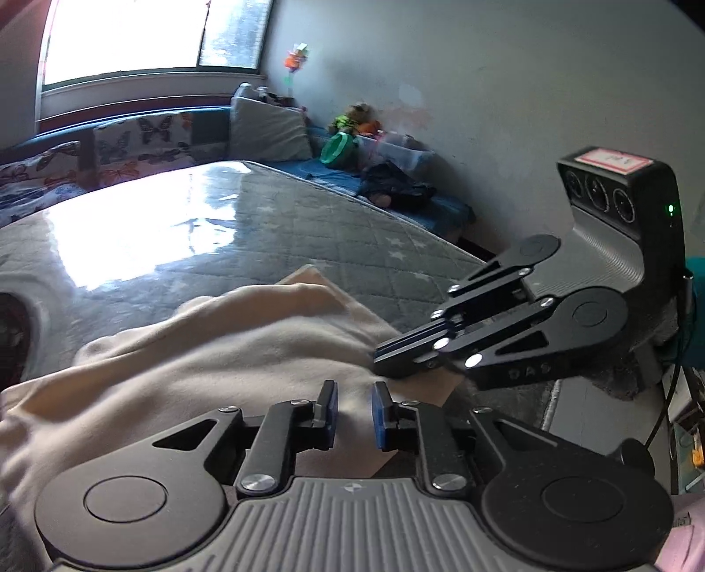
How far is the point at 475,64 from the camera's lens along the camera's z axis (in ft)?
4.809

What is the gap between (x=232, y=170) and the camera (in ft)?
1.901

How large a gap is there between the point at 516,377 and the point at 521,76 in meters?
2.026

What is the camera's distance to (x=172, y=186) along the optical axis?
1.522 feet

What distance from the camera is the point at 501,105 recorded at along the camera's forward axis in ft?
4.929

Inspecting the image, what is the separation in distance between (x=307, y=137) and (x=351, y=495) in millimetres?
2450

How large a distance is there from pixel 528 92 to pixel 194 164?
1982 mm

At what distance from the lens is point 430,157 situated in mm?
1832

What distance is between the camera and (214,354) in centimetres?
18.1

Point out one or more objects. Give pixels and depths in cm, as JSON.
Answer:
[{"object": "butterfly-print sofa", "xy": [132, 145], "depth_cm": 129.7}, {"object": "cream cloth garment", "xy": [229, 348], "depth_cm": 18.9}, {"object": "grey quilted table cover", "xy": [309, 211], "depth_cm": 45.1}]

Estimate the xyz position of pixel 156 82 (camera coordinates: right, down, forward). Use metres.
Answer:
(-1.519, -1.743, 1.718)

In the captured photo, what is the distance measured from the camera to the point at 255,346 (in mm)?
195

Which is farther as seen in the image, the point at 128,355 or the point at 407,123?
the point at 407,123

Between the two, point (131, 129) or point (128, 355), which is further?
point (131, 129)

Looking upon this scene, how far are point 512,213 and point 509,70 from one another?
2.950 feet

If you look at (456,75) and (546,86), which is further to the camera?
(456,75)

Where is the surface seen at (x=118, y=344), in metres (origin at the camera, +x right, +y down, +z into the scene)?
(-0.149, 0.023, 0.168)

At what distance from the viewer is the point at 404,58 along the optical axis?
170.0 centimetres
